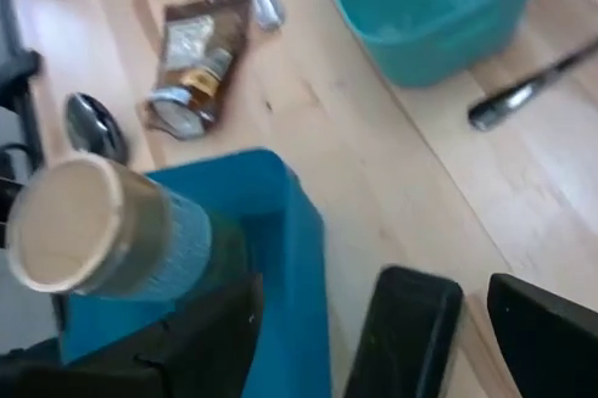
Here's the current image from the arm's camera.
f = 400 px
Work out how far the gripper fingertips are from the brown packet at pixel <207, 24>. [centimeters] 29.5 centimeters.
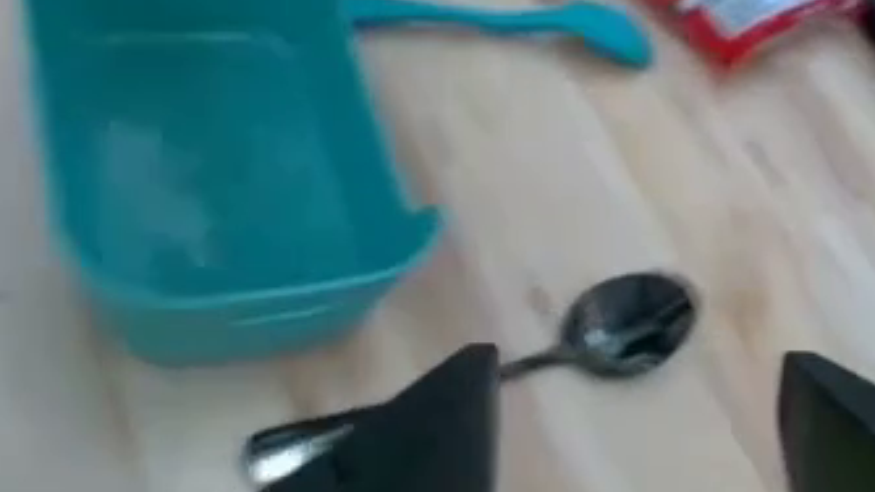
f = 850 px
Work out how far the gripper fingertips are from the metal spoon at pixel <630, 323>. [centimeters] 21.0 centimeters.
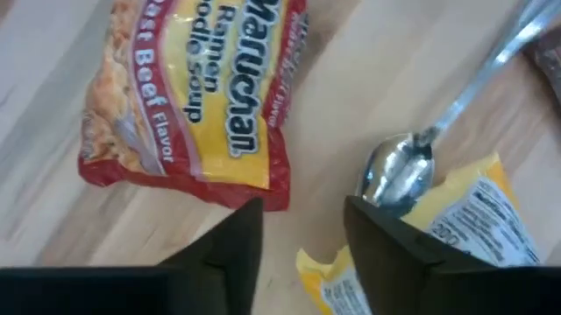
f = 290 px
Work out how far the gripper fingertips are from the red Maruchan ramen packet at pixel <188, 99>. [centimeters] 7.0 centimeters.
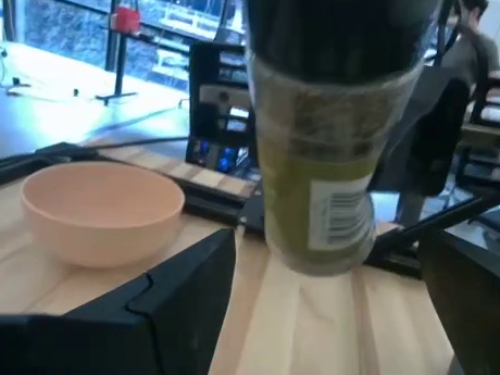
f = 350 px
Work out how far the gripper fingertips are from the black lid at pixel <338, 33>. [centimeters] 6.3 centimeters.
